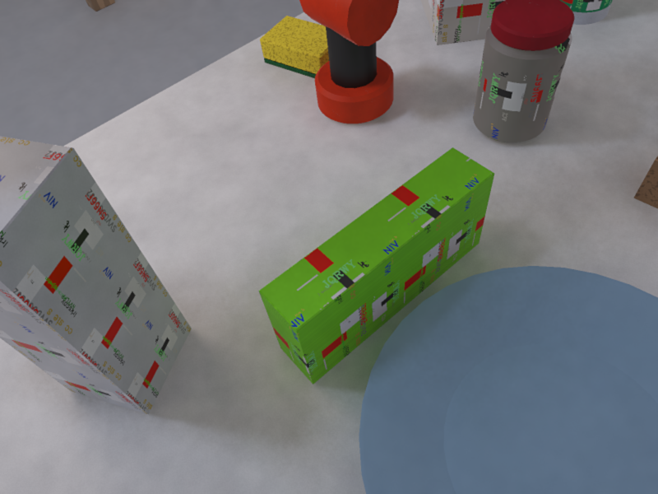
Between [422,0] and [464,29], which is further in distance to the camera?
[422,0]

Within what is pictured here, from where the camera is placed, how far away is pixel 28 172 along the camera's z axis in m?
0.252

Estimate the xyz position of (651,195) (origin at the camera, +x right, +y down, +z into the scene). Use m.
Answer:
(0.273, -0.044, 0.437)

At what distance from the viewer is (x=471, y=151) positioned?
505mm

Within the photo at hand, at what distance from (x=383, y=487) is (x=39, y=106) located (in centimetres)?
186.7

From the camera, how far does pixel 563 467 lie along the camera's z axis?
0.326 metres

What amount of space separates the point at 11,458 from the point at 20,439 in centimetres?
1.3

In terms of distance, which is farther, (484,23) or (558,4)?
(484,23)

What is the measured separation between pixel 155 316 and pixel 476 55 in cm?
46.1

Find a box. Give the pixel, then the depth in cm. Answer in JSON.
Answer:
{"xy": [377, 263], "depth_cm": 33.3}

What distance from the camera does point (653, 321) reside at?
1.188 feet

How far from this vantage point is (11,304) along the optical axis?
0.257 metres

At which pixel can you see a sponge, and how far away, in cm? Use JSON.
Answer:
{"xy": [296, 46], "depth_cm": 58.5}

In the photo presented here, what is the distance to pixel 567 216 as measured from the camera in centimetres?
44.7

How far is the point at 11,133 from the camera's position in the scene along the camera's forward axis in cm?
167.8

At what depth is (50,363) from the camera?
1.106 feet

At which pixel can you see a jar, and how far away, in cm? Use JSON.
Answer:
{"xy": [521, 67], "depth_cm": 43.5}

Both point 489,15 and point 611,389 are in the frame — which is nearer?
point 611,389

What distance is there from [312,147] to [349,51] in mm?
100

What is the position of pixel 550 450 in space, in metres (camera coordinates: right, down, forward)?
(0.143, 0.131, 0.332)
